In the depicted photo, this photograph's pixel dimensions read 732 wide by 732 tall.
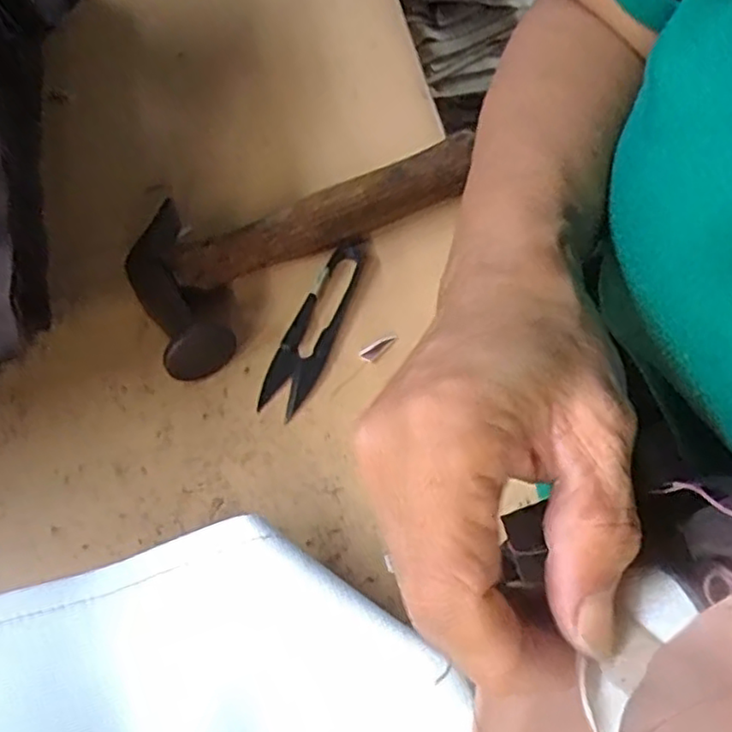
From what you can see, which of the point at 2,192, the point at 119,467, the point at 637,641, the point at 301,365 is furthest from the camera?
the point at 301,365

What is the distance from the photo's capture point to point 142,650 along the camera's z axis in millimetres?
247

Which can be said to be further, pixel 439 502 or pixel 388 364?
pixel 388 364

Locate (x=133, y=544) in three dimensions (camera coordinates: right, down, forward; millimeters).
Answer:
(-98, 76, 280)

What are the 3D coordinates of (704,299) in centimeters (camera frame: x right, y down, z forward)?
(8.8, -1.7, 17.6)

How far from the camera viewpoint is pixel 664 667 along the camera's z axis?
12.8 centimetres

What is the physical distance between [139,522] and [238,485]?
0.145ft

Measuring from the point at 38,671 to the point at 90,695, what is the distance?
2.3 cm

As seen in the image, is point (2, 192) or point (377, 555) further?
point (377, 555)

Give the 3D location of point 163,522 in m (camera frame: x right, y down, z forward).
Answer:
(-0.087, 0.067, 0.285)

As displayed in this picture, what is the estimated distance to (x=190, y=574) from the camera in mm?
254

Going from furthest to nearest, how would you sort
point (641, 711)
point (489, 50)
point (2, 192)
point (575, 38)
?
point (489, 50)
point (575, 38)
point (2, 192)
point (641, 711)

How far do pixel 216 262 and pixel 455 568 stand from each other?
235mm

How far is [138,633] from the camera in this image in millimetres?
250

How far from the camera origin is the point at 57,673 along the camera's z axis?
0.245m

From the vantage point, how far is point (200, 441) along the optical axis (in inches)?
12.03

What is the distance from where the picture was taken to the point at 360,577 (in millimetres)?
279

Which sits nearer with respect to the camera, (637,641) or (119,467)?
(637,641)

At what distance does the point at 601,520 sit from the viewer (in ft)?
0.455

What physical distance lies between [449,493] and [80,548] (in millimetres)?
204

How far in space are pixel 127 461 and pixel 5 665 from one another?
0.297 feet

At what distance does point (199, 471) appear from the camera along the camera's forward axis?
29.7 centimetres
